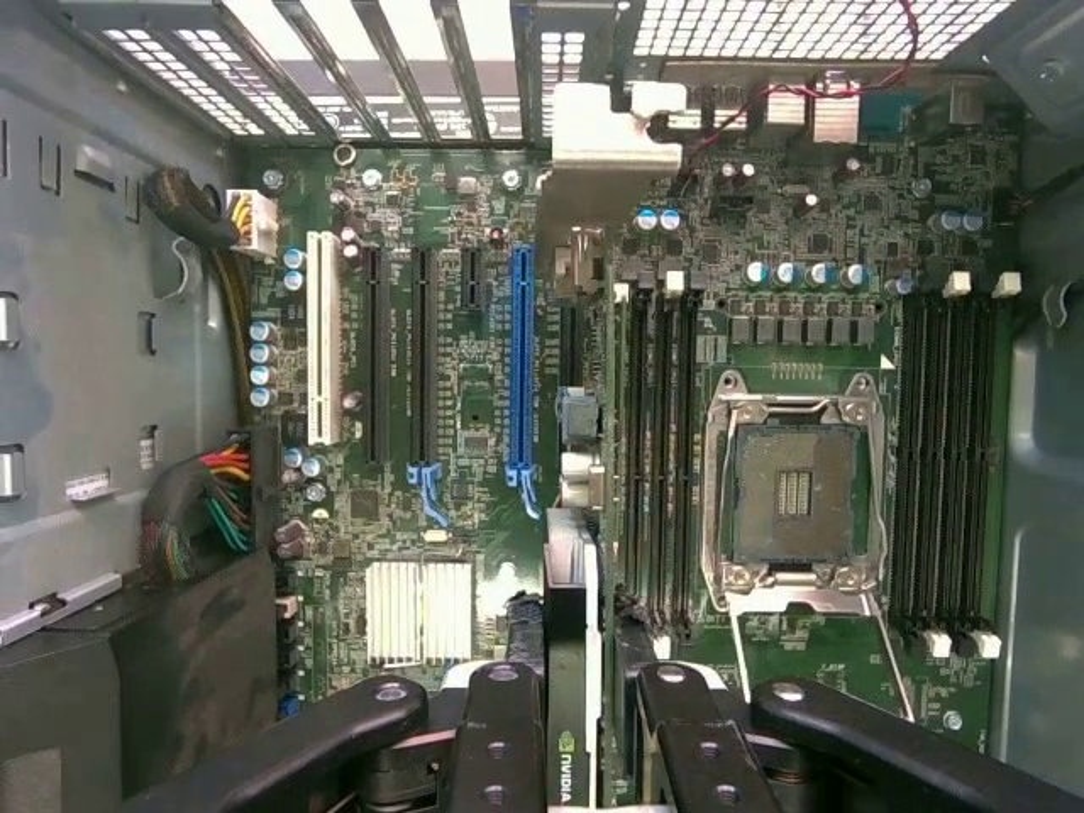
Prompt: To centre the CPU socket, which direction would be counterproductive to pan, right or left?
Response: left

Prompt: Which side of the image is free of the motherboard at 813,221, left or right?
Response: left

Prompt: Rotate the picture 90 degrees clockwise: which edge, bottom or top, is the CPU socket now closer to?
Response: bottom

